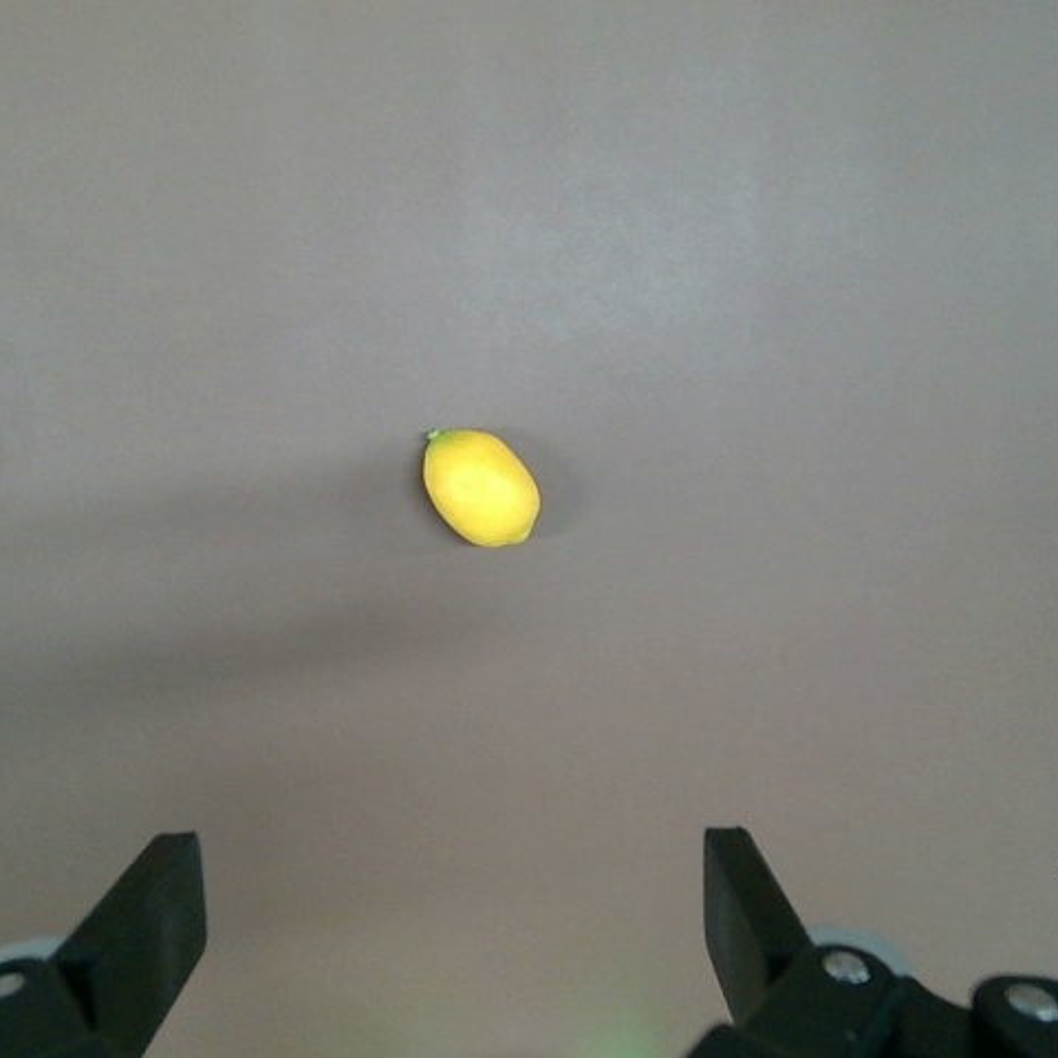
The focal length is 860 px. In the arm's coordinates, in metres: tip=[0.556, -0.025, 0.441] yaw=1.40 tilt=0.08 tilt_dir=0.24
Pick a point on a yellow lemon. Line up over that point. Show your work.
Yellow lemon: at (481, 488)
Where the gripper would land: (470, 510)
Offset right in the picture ≈ 0.007 m
Offset up in the picture ≈ 0.015 m
Picture right, in the arm's axes = (cos(yaw), sin(yaw)) = (cos(1.40), sin(1.40)) = (0.170, 0.985)
Picture up, in the arm's axes = (-sin(yaw), cos(yaw)) = (-0.985, 0.170)
Move = offset right × picture right + offset up × picture up = 0.007 × (0.170, 0.985) + 0.015 × (-0.985, 0.170) = (-0.014, 0.009) m
Goal = tip + move = (0.556, -0.025) + (-0.014, 0.009) = (0.542, -0.016) m
Distance to move = √((-0.014)² + 0.009²) = 0.017 m
Lined up before moving (within 0.02 m)? 0.017 < 0.02, so yes
